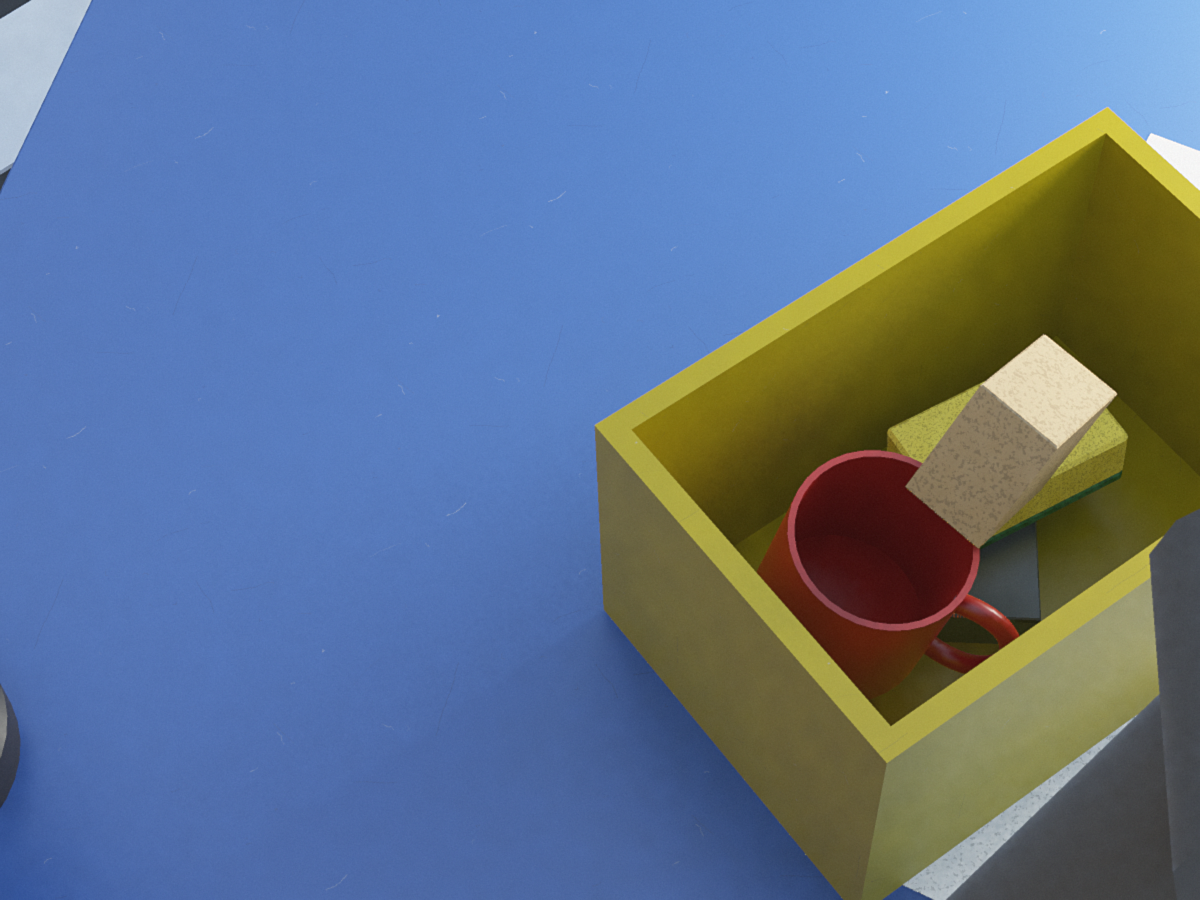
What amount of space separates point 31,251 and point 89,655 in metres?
0.258

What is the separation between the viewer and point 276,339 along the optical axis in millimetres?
1267

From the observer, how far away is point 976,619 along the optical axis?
105.1cm

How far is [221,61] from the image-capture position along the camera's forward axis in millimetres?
1373

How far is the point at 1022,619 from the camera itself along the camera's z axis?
1132mm

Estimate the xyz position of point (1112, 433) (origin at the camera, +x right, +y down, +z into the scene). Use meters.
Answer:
(0.246, -0.008, 1.133)

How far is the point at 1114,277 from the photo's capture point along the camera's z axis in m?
1.171

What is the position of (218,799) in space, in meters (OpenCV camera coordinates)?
(-0.182, 0.167, 1.125)

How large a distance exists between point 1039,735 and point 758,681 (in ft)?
0.437

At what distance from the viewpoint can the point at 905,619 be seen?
3.699ft

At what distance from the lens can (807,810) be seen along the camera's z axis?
1.064 m

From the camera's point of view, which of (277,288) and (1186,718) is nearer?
(1186,718)

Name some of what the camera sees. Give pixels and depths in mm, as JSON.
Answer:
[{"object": "mug", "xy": [876, 572], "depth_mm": 1136}]

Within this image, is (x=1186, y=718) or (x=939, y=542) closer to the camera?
(x=1186, y=718)

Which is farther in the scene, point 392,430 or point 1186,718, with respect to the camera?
point 392,430

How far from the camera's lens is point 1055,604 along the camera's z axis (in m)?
1.166

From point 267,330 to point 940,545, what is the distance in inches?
15.59

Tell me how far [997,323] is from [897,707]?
0.204 meters
